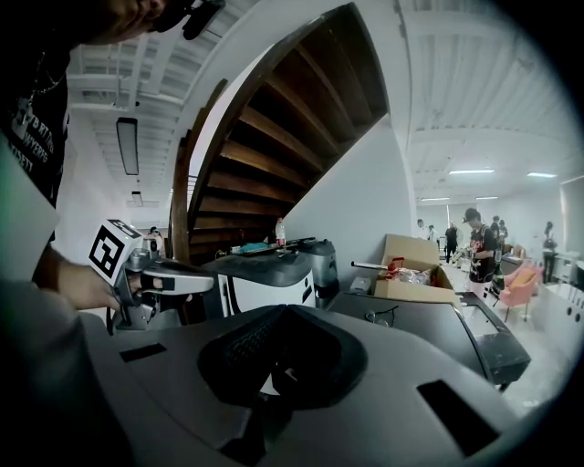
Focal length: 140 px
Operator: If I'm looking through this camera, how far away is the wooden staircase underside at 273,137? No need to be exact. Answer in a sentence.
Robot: The wooden staircase underside at 273,137 appears at a camera distance of 905 millimeters.
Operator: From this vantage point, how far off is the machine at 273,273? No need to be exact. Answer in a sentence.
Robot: The z-distance from the camera to the machine at 273,273 is 605 millimeters.
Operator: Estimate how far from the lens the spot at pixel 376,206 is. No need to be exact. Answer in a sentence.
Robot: The camera is separated from the spot at pixel 376,206 by 1375 millimeters.
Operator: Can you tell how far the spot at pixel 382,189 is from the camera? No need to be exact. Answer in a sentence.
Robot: The picture puts the spot at pixel 382,189 at a depth of 1317 millimeters.
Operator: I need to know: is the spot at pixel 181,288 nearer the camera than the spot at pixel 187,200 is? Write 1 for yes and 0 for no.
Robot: 1
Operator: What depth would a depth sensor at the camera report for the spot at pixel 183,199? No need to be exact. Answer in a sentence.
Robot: The camera sees the spot at pixel 183,199 at a depth of 1183 millimeters.
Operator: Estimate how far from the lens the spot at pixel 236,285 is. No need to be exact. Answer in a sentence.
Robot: The spot at pixel 236,285 has a depth from the camera of 607 millimeters.
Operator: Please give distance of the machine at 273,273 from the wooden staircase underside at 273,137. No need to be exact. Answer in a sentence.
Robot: The distance of the machine at 273,273 from the wooden staircase underside at 273,137 is about 962 millimeters.
